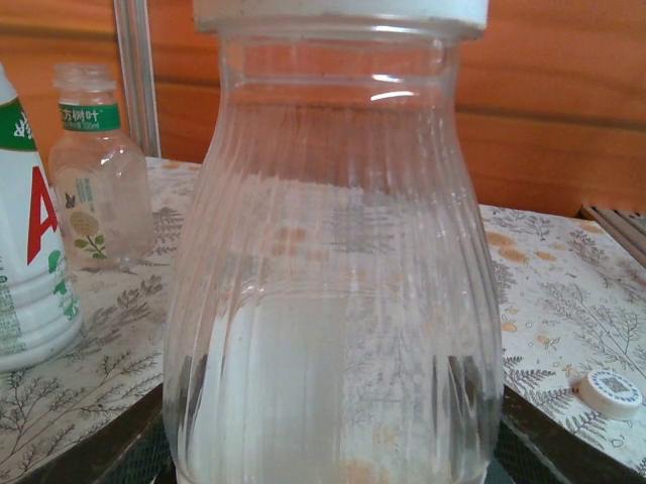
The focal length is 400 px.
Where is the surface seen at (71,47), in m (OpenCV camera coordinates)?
(-0.352, -0.270, 0.544)

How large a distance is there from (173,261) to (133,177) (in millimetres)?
81

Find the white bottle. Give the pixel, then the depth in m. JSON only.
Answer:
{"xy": [25, 262], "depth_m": 0.208}

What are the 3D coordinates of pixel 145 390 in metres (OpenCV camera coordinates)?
(-0.101, 0.085, 0.223)

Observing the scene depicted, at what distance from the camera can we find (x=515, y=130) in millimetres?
562

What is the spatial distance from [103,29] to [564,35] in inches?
25.77

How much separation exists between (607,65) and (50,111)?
2.447 feet

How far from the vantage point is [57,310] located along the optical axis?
0.232 metres

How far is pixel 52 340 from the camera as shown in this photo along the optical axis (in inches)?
9.11

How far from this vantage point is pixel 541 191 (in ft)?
1.933

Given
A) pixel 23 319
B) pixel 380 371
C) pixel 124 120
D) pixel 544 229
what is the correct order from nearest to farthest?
pixel 380 371 → pixel 23 319 → pixel 544 229 → pixel 124 120

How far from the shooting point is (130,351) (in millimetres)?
250

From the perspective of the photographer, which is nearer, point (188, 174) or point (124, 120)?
point (188, 174)

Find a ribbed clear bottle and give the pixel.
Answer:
(333, 252)

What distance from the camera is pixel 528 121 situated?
0.555m

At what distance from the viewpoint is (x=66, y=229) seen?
31.8 cm

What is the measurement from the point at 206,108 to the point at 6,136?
1.634ft

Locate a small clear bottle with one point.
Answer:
[96, 166]

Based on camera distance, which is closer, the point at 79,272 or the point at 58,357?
the point at 58,357

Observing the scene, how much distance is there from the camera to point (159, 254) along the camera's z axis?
0.367 meters

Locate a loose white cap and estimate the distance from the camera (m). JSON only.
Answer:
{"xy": [611, 391], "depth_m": 0.233}
